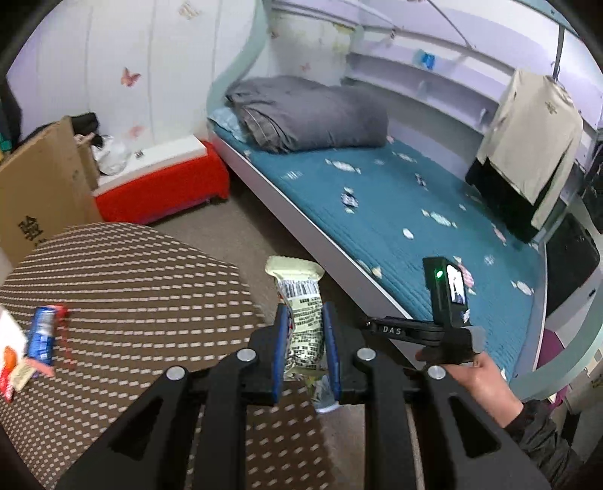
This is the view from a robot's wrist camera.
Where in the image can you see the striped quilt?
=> striped quilt not found
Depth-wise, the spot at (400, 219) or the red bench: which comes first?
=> spot at (400, 219)
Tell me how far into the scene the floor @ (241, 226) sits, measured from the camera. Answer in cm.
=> 128.1
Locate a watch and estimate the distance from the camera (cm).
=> watch not found
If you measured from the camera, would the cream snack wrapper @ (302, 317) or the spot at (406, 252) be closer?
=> cream snack wrapper @ (302, 317)
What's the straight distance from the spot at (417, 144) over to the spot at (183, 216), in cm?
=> 167.0
